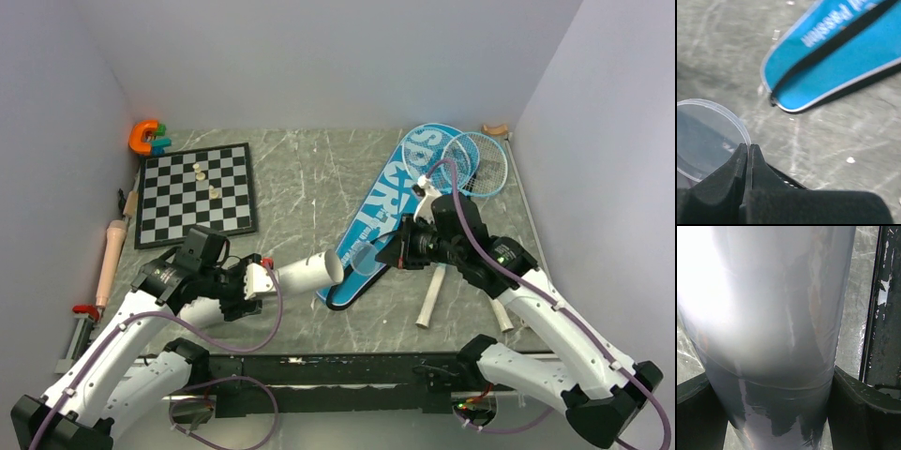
Taking depth into account, the point at (898, 79) and the lid @ (699, 137) are twenty-five centimetres apart.
Looking at the point at (781, 115) and the lid @ (699, 137), the one further back is the point at (781, 115).
Between the point at (681, 186) and the point at (866, 130), the one that comes first in depth is the point at (866, 130).
